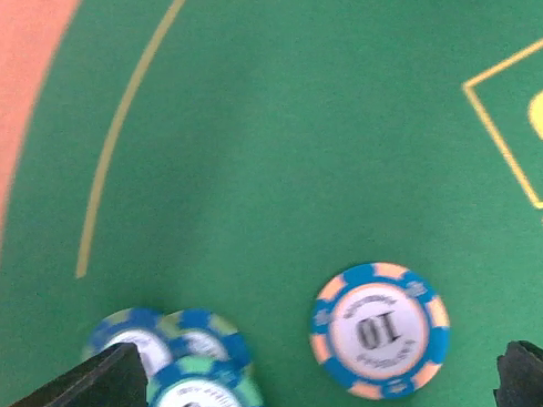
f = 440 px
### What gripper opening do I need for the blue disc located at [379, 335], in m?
0.041 metres

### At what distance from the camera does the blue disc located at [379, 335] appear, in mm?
129 millimetres

